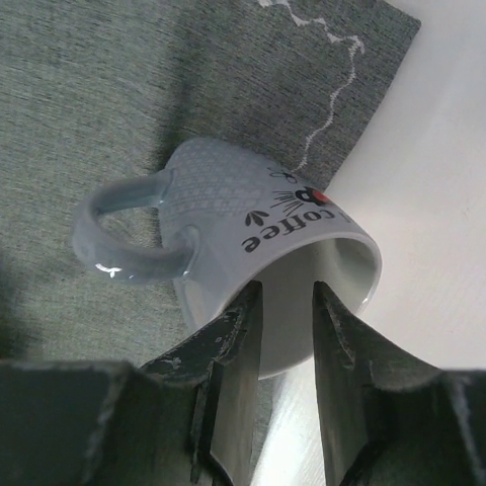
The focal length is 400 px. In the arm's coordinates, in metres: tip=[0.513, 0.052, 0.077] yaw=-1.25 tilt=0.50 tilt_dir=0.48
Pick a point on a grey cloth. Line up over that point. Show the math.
Grey cloth: at (86, 91)
Going straight down, the gripper lands at: (290, 257)
Offset right in the picture ≈ -0.099 m
Offset up in the picture ≈ 0.067 m
Picture right, in the arm's axes = (cos(yaw), sin(yaw)) = (cos(-1.25), sin(-1.25)) = (0.315, -0.949)
Picture up, in the arm's axes = (-sin(yaw), cos(yaw)) = (0.949, 0.315)
Move = offset right × picture right + offset up × picture up = -0.099 × (0.315, -0.949) + 0.067 × (0.949, 0.315) = (0.032, 0.115) m
Target = tip + move = (0.513, 0.052) + (0.032, 0.115) = (0.545, 0.167) m
Length of the move = √(0.032² + 0.115²) = 0.119 m
Lined up already (within 0.02 m)? 0.119 ≥ 0.02, so no
